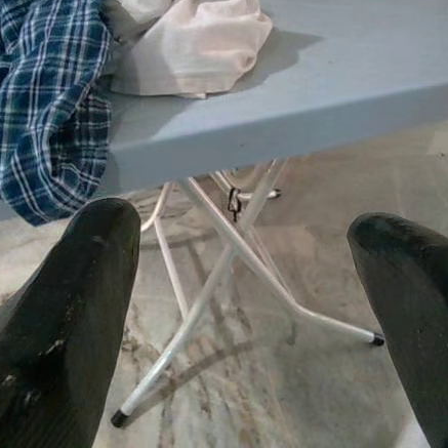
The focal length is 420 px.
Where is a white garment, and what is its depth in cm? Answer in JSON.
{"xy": [191, 27], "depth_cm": 33.9}
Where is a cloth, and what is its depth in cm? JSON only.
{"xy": [38, 50], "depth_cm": 28.5}
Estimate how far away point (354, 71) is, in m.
0.382
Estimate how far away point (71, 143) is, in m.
0.279
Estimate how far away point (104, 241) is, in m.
0.075
